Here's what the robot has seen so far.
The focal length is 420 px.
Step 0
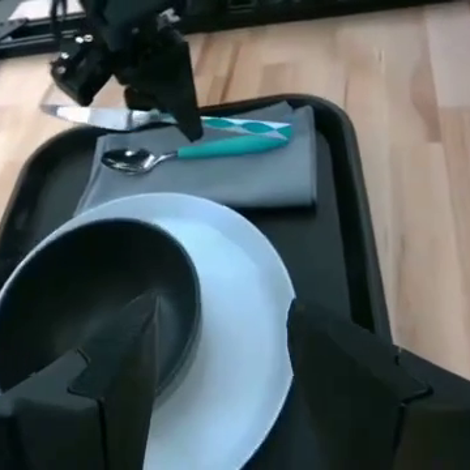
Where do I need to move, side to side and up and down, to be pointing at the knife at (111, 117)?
Move the gripper 9.5 centimetres left and 2.2 centimetres up.
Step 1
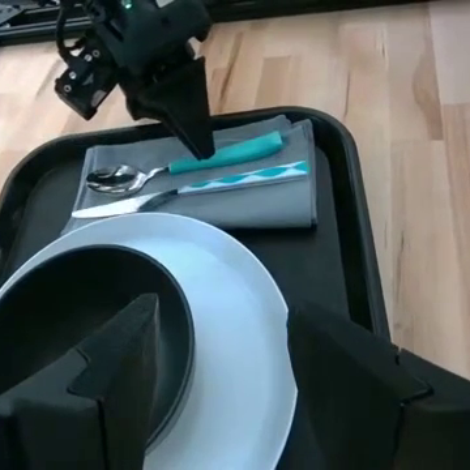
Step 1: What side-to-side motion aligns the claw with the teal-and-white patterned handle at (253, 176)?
Estimate: 5.1 centimetres right.
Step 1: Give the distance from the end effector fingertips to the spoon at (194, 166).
It measures 31.3 centimetres.
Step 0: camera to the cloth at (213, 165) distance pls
41.9 centimetres.
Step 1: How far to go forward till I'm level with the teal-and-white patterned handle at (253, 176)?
28.2 centimetres along the approach axis.
